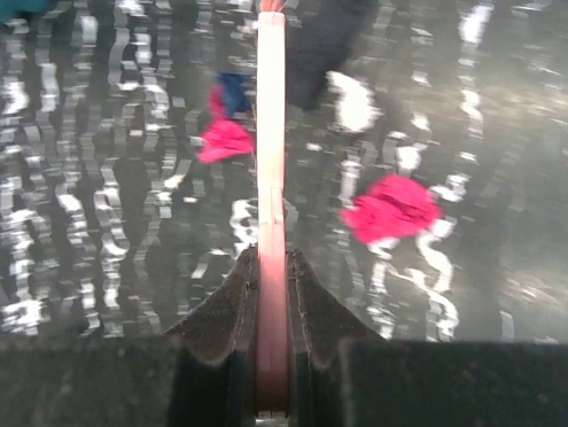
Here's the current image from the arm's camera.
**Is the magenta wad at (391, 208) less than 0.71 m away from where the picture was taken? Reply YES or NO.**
YES

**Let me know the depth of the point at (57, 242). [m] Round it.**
0.52 m

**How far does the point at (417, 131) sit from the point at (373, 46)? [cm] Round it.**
8 cm

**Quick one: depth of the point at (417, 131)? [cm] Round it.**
36 cm

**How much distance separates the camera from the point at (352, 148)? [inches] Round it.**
15 in

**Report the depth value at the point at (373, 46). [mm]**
362 mm

